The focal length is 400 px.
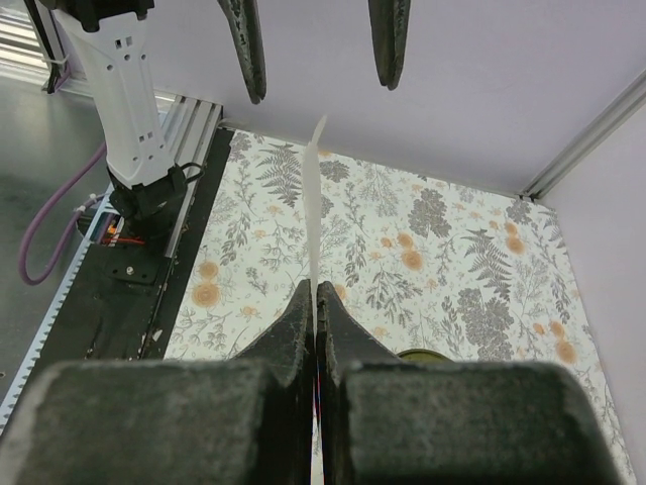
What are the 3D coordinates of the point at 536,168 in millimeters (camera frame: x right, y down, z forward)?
(476, -167, 868)

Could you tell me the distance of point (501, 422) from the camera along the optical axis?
31 millimetres

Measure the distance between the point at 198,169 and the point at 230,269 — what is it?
0.202 meters

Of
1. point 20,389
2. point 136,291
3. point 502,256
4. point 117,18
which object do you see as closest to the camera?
point 117,18

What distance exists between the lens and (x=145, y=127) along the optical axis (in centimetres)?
43.0

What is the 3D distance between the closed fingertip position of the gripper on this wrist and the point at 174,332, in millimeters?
450

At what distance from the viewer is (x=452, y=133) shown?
0.809m

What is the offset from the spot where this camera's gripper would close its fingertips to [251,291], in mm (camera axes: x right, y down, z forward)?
(-103, 54, 449)

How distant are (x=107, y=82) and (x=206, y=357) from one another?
1.145ft

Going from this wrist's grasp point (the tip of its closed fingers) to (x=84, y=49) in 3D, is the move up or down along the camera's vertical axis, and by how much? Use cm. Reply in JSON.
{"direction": "up", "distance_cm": 18.9}

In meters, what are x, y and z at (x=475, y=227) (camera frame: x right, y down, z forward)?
(0.306, -0.032, 0.782)

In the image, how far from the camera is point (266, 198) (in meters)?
0.699

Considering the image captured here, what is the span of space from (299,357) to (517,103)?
2.662 ft

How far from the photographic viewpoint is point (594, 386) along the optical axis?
2.136 feet

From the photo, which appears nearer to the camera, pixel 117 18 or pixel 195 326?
pixel 117 18

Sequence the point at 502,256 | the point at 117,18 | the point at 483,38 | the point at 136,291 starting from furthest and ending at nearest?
the point at 502,256 > the point at 483,38 > the point at 136,291 > the point at 117,18

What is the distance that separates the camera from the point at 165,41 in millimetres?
693

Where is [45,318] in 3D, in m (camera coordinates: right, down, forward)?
(-0.357, 0.097, 0.507)

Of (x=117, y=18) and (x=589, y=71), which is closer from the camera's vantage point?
(x=117, y=18)

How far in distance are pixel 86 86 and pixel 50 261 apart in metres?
0.392

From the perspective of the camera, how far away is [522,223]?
82.1 centimetres

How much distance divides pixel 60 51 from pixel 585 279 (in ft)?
3.468

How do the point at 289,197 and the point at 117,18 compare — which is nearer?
the point at 117,18

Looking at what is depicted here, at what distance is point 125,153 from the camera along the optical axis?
43.6 cm

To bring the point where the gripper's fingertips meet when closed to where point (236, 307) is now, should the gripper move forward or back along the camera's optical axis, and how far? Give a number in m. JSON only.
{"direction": "forward", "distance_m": 0.430}

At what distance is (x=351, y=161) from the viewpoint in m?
0.800

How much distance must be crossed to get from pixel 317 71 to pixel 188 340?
20.06 inches
